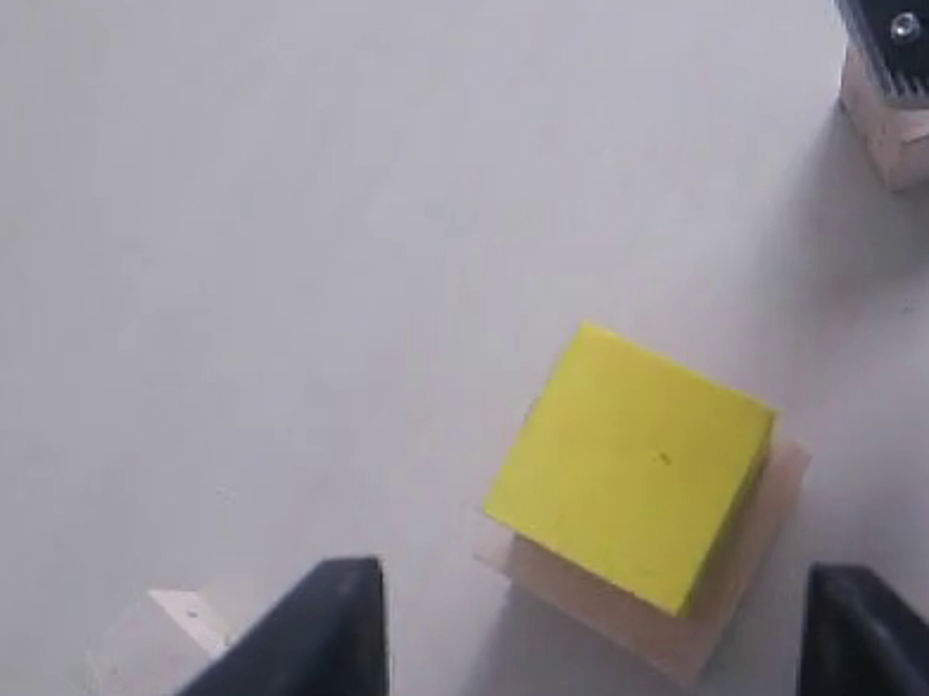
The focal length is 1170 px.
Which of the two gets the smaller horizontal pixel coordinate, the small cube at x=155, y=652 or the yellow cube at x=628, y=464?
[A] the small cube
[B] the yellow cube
A
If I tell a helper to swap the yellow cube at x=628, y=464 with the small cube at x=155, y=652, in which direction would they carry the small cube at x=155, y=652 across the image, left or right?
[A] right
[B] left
A
